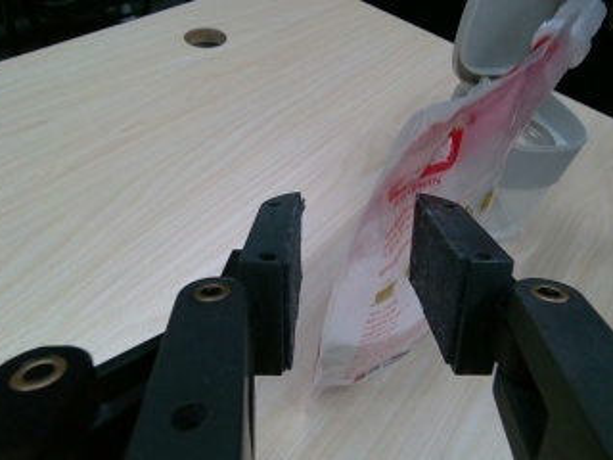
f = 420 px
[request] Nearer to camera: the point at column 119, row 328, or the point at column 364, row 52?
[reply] It looks like the point at column 119, row 328 is nearer.
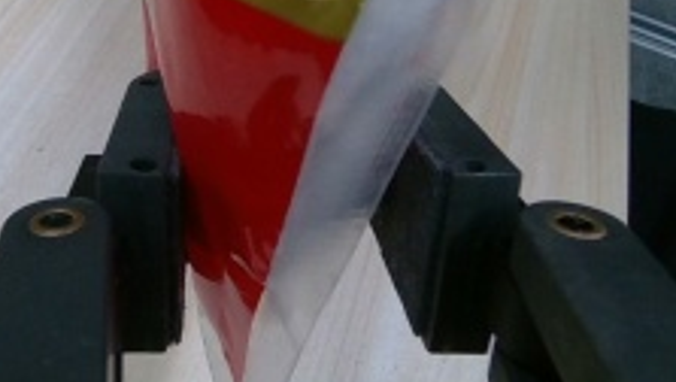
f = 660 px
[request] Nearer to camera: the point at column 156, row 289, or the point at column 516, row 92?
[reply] It looks like the point at column 156, row 289 is nearer.
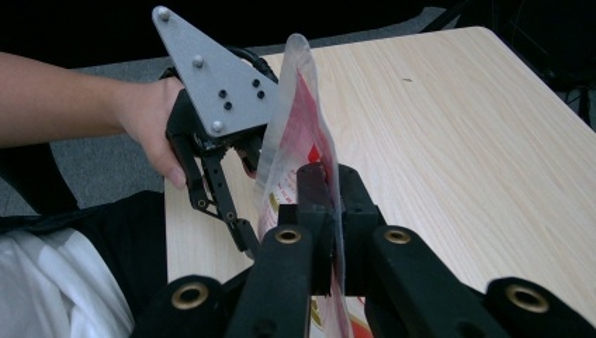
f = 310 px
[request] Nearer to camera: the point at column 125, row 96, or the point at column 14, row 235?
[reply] It looks like the point at column 125, row 96 is nearer.
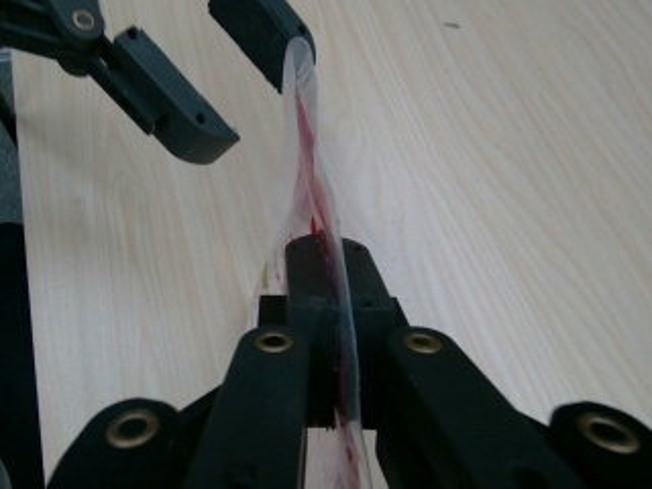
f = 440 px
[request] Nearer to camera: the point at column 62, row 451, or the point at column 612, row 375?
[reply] It looks like the point at column 62, row 451 is nearer.
